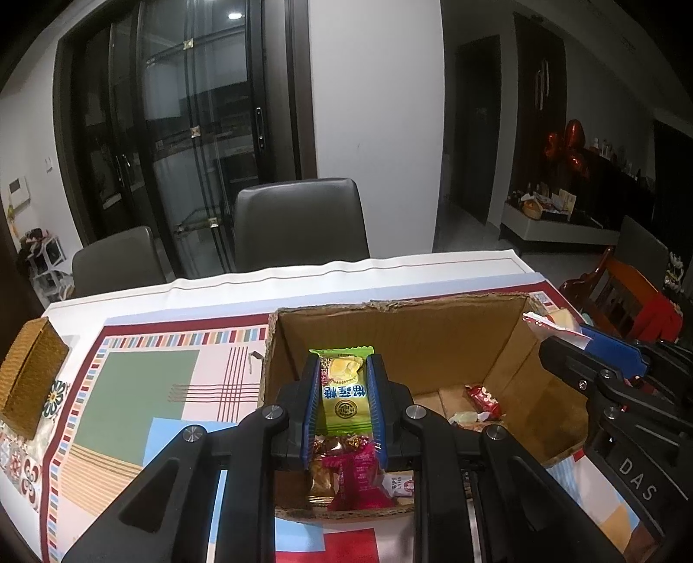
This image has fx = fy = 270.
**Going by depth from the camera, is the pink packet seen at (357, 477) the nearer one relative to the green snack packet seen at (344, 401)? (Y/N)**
N

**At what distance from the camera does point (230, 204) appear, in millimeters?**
1268 mm

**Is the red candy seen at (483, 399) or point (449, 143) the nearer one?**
the red candy seen at (483, 399)

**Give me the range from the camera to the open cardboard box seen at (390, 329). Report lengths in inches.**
8.6 in

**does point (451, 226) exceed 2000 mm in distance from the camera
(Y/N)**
Y

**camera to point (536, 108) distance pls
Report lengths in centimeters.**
141.4 cm

